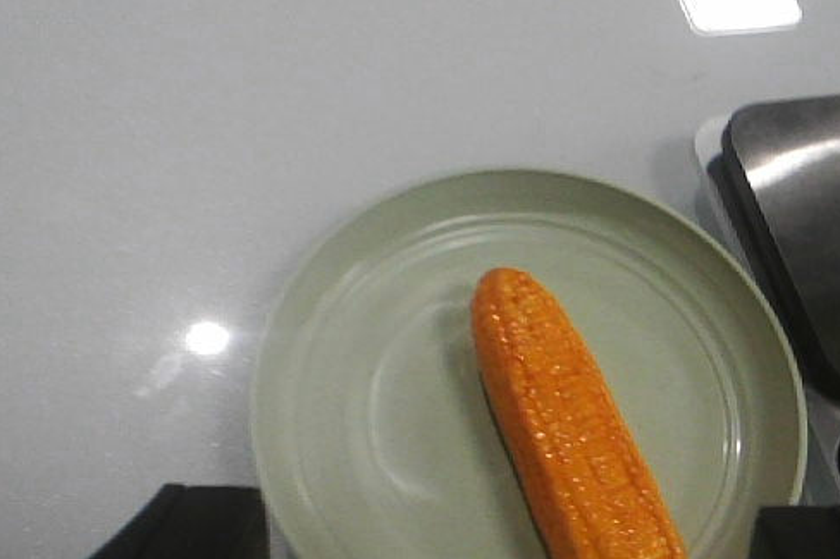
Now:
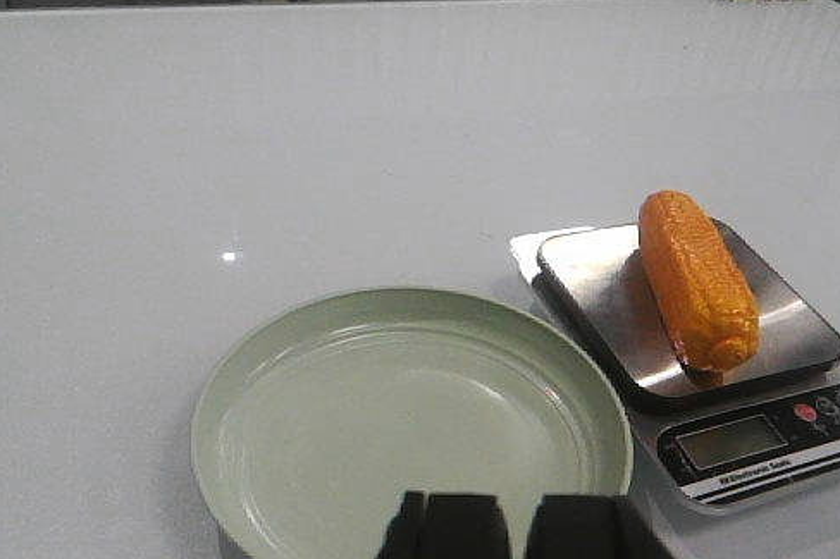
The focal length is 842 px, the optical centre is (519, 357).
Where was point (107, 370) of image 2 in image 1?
[164, 238]
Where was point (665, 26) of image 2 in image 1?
out of view
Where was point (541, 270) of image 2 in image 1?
[723, 154]
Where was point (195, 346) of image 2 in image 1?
[270, 212]
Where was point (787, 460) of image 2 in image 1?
out of view
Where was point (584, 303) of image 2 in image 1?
[774, 221]
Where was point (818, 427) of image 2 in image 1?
out of view
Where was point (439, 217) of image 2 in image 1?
[593, 31]
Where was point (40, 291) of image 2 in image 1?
[88, 108]
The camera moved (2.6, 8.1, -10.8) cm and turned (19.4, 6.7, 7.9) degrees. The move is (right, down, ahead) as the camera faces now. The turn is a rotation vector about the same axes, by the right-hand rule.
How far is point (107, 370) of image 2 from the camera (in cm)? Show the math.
In image 1: (164, 238)
Lens distortion: small
Without the rotation = (164, 238) rotated by (-19.4, -6.7, -7.9) degrees = (38, 589)
Disparity in y = 589 - 370 = 219 px
Pixels from centre = 589 - 357 = 232 px
Depth = (focal length * move down - pixels from centre * move ahead) / disparity = (842 * 8.1 - 232 * (-10.8)) / 219 = (6820.2 - (-2505.6)) / 219 = 9325.8 / 219 = 42.6 cm
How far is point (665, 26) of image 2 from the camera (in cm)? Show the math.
In image 1: out of view, so can't triangulate
Depth ~ 89.8 cm
